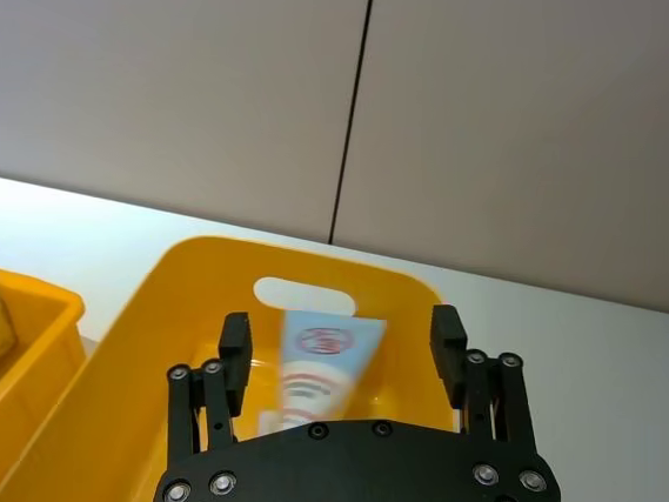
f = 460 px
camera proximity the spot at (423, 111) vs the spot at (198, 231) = the spot at (423, 111)
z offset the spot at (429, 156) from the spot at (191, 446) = 0.329 m
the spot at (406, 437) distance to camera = 0.119 m
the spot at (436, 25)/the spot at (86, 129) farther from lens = the spot at (86, 129)
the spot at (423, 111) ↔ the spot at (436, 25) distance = 0.075 m
